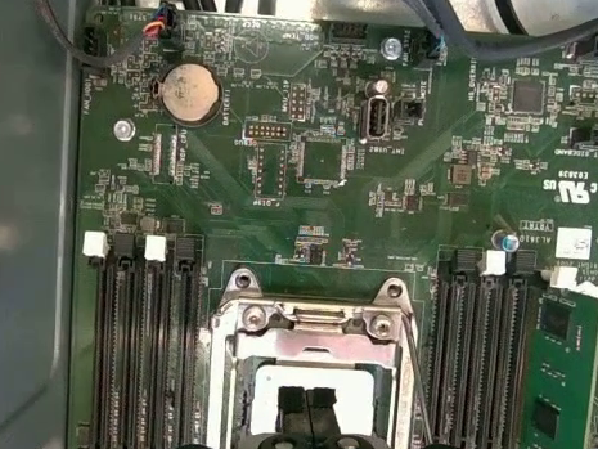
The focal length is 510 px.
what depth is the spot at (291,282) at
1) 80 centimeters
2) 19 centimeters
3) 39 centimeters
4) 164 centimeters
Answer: 2)
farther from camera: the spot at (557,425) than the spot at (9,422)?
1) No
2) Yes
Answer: 2)
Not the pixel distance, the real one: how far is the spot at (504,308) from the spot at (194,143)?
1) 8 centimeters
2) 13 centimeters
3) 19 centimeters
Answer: 2)
